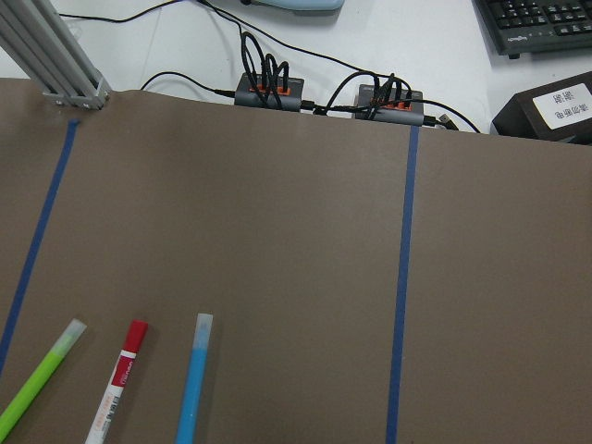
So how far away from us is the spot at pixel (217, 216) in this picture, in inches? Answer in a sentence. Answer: The range from the camera to the spot at pixel (217, 216) is 18.7 inches.
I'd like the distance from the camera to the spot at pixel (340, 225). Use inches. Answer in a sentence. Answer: The distance from the camera to the spot at pixel (340, 225) is 18.6 inches.
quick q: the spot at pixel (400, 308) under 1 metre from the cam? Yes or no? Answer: Yes.
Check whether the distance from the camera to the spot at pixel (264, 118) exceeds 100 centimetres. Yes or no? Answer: No.
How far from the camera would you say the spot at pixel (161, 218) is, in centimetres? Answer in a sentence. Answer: The distance between the lens and the spot at pixel (161, 218) is 47.4 centimetres.
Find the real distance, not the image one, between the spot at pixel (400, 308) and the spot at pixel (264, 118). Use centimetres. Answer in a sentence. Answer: The spot at pixel (400, 308) and the spot at pixel (264, 118) sit about 26.7 centimetres from each other.
